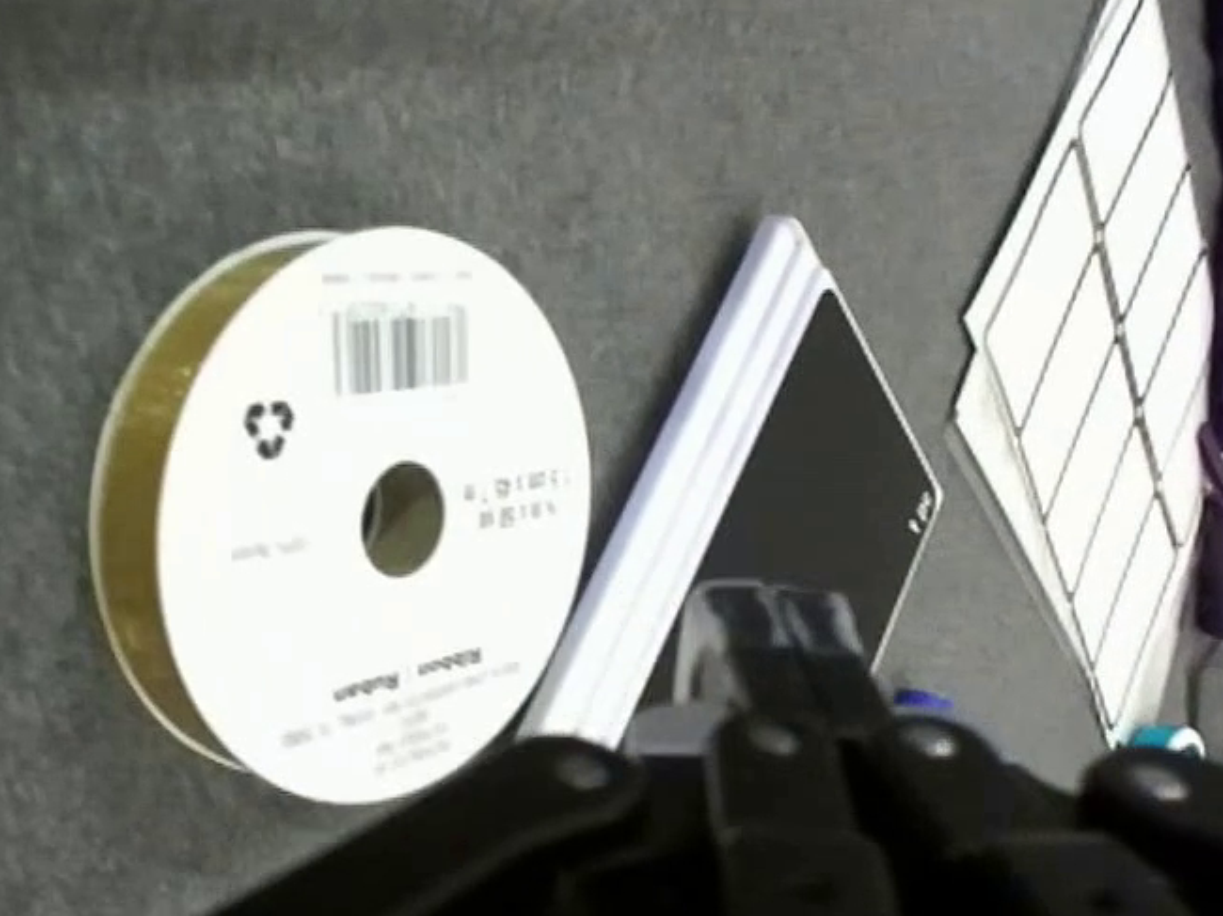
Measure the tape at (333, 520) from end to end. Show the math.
True span ≈ 9.7 cm
Edges: (340, 232), (340, 804)
Span in the image = 804 - 232 = 572 px
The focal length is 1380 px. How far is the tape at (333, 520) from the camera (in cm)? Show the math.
Depth = focal length · true span / span in the image = 1380 · 9.7 / 572 = 23.4 cm
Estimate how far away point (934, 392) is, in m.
0.452
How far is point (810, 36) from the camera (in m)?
0.365
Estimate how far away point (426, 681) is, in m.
0.251
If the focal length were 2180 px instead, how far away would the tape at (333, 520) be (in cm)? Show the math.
Depth = focal length · true span / span in the image = 2180 · 9.7 / 572 = 37.0 cm
